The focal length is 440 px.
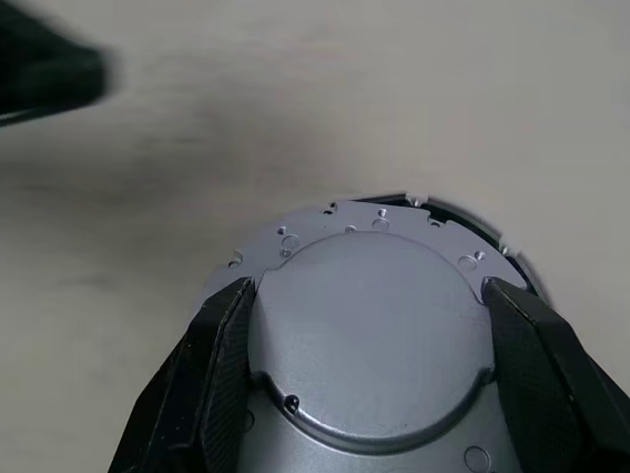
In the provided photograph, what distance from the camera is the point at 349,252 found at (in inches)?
4.15

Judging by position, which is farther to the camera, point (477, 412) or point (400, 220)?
point (400, 220)

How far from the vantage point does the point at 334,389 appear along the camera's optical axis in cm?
8.6

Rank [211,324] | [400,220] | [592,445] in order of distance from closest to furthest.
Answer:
[592,445], [211,324], [400,220]

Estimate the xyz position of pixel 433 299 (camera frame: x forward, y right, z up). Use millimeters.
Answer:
(97, 26, -14)

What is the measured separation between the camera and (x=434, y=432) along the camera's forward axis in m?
0.083

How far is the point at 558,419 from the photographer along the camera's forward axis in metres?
0.067

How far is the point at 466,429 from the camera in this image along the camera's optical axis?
0.085m

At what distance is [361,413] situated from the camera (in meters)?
0.083

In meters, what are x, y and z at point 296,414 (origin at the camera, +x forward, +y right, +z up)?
(0.086, -0.003, -0.035)

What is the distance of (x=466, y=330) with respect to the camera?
0.094 metres

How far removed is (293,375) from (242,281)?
25mm

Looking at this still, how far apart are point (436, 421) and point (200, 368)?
46mm

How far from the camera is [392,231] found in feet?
0.371

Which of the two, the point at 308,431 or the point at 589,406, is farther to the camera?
the point at 308,431

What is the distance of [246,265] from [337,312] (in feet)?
0.089

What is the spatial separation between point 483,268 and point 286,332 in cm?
5.1

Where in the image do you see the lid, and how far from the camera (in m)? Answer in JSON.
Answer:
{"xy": [371, 330], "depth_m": 0.092}
